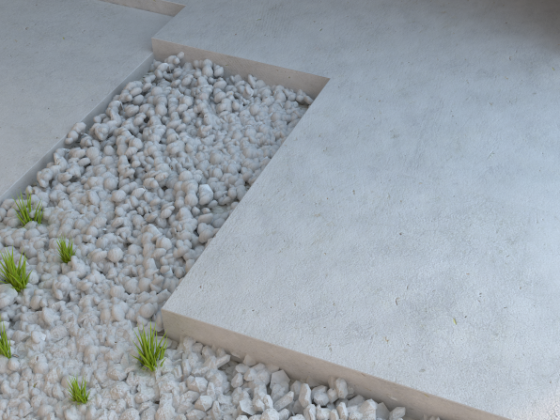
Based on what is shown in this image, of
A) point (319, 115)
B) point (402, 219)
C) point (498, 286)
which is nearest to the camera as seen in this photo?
point (498, 286)

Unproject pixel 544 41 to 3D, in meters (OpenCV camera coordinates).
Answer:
(0.98, -0.62, 3.13)

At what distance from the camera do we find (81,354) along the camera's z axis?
2.10 m

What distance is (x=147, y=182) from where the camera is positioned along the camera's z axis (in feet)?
8.50

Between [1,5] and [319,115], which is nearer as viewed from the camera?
[319,115]

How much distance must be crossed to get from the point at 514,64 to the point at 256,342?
1571 millimetres

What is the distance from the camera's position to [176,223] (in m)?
2.46

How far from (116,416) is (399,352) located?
697 millimetres

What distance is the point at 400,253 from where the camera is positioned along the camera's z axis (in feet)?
7.40

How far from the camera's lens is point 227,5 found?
3.36 m

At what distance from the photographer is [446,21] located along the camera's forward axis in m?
3.26

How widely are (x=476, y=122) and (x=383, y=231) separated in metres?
0.64

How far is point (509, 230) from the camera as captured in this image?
2321 millimetres

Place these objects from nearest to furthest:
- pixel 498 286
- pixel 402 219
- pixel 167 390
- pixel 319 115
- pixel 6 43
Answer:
pixel 167 390 < pixel 498 286 < pixel 402 219 < pixel 319 115 < pixel 6 43

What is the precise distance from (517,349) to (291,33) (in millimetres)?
1645

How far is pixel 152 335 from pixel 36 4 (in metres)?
1.96

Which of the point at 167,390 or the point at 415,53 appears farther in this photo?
the point at 415,53

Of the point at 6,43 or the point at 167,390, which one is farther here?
the point at 6,43

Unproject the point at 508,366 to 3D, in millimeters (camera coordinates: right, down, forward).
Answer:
(549, 374, 1941)

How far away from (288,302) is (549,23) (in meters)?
1.77

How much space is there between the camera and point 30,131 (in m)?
2.82

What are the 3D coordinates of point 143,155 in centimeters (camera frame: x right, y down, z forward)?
(-44, -17, 272)

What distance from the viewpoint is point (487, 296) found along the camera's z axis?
212 cm
